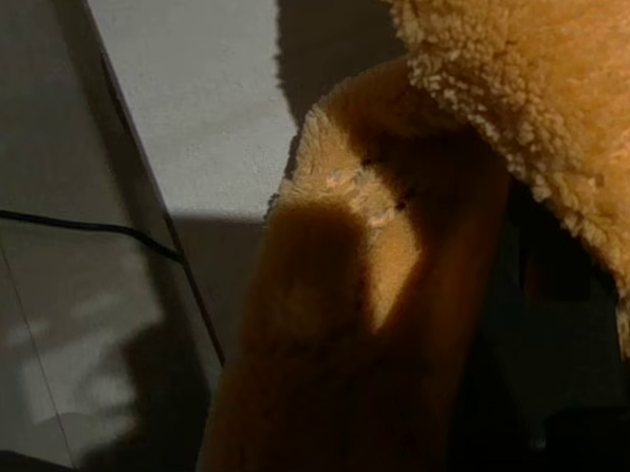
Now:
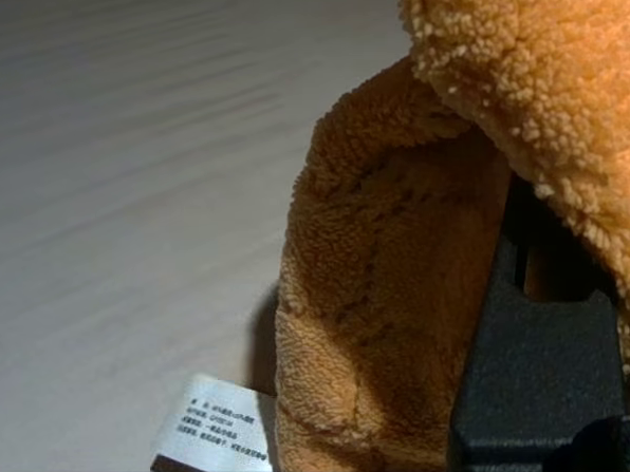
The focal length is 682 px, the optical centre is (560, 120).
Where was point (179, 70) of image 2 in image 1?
out of view
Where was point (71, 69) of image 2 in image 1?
out of view
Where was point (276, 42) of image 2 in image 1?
out of view
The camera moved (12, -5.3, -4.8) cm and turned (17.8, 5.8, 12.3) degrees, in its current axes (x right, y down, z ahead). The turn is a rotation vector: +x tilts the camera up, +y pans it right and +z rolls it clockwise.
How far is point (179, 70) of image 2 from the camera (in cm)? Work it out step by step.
Match in image 1: out of view, so can't triangulate
Depth by eye: about 27.6 cm
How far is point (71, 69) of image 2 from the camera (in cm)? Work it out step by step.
Match in image 1: out of view, so can't triangulate
Depth by eye: about 26.5 cm
